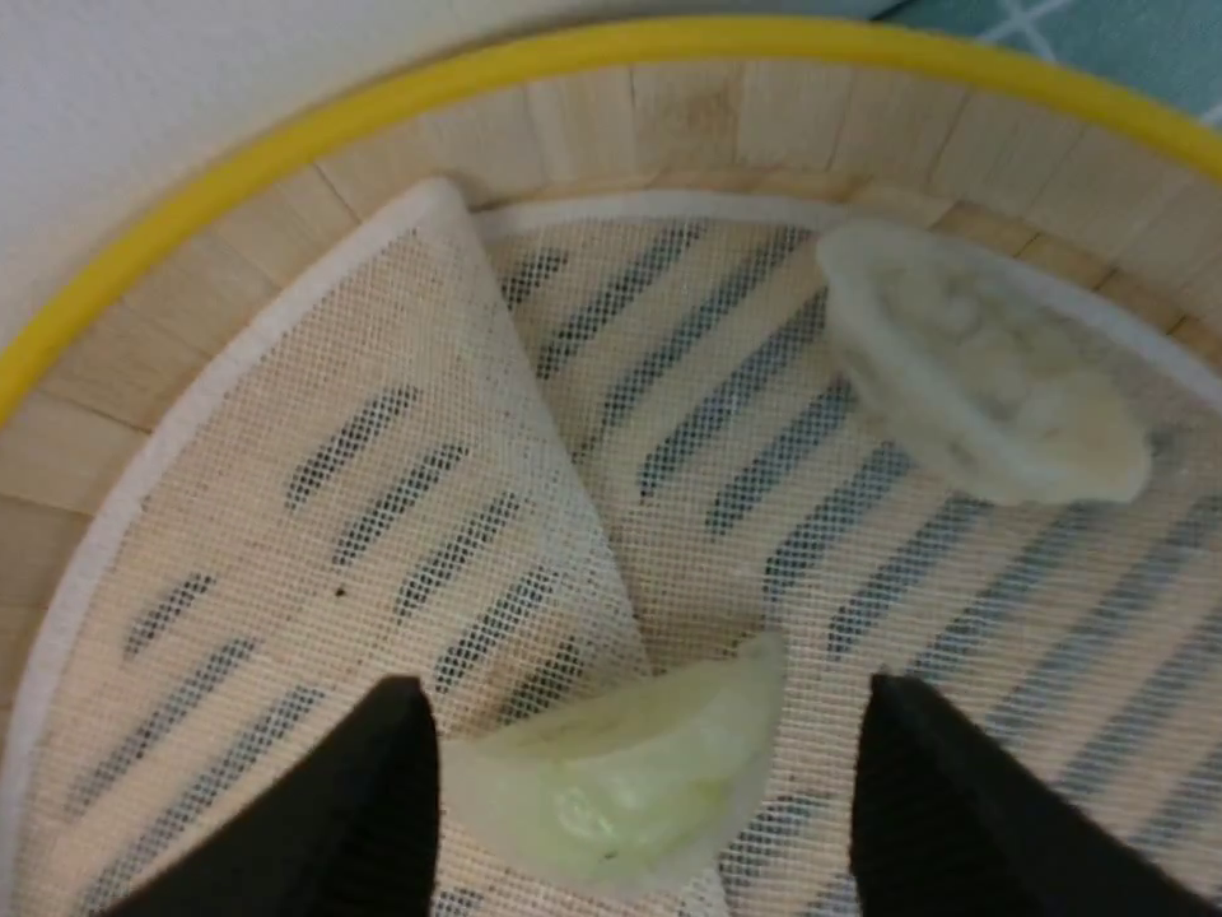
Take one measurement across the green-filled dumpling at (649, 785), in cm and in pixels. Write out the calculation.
Physical size ≈ 4.9 cm
Endpoints: (480, 843), (774, 743)
Apparent size = √((774 − 480)² + (843 − 743)²) = 311 px
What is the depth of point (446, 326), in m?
0.200
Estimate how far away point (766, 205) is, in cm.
20.8
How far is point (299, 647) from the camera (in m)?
0.193
